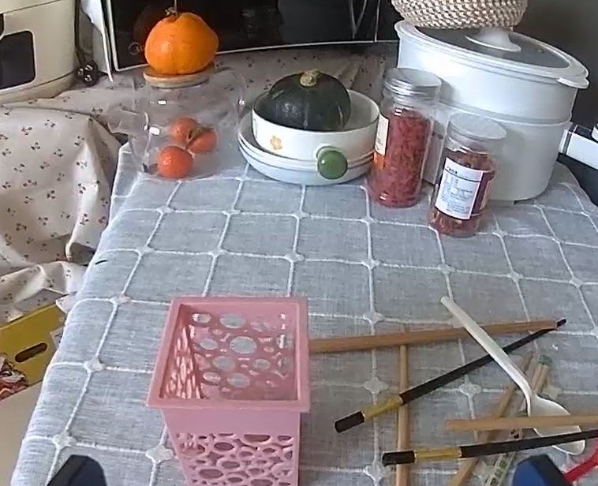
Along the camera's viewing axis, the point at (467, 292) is 42.4cm out.
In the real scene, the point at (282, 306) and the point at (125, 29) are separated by 45.7cm, point to point.
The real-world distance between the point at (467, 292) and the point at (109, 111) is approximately 49.8cm.
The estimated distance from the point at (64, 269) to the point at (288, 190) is 35.6cm.
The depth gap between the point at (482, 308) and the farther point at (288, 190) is 14.0cm.
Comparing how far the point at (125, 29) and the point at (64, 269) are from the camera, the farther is the point at (64, 269).
